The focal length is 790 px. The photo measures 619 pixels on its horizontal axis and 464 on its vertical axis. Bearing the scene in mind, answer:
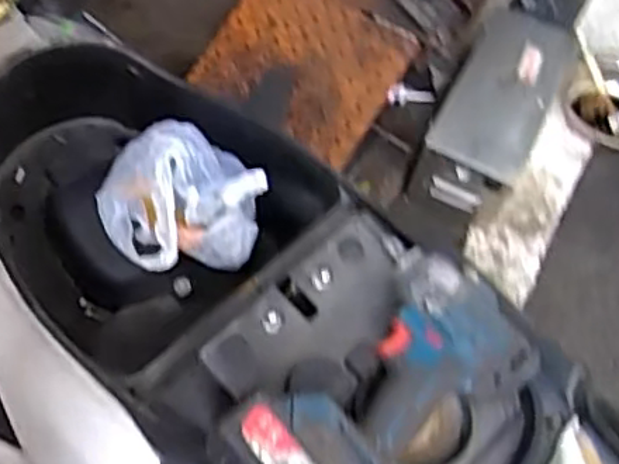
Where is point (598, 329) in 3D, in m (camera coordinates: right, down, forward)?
(0.566, 0.192, 1.560)

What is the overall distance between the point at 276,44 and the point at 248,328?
3.378ft

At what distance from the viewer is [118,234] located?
2.743 ft

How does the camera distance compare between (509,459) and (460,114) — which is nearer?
(509,459)

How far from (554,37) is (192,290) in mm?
1222

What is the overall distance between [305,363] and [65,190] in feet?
1.217

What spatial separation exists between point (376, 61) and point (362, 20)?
0.292ft

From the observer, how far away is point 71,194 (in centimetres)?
85.4

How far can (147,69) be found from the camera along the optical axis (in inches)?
34.76

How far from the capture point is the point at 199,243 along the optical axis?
844 mm

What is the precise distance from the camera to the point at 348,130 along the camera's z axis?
1538mm

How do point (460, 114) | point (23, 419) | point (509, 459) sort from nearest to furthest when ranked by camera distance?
point (509, 459)
point (23, 419)
point (460, 114)

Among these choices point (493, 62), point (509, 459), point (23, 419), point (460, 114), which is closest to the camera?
point (509, 459)

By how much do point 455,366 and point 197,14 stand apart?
4.428 ft

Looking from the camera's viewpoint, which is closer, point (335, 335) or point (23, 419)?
point (335, 335)

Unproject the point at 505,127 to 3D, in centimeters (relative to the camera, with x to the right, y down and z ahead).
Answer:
(35.5, -19.0, 144.1)

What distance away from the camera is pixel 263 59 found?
5.150ft

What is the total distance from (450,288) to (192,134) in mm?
373

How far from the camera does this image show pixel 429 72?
5.424ft

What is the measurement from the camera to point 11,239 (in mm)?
882

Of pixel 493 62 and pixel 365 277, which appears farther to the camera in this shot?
pixel 493 62

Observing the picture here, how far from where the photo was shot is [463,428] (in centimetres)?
64.4

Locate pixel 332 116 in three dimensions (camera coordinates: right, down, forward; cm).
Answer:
(4.5, -22.4, 153.7)
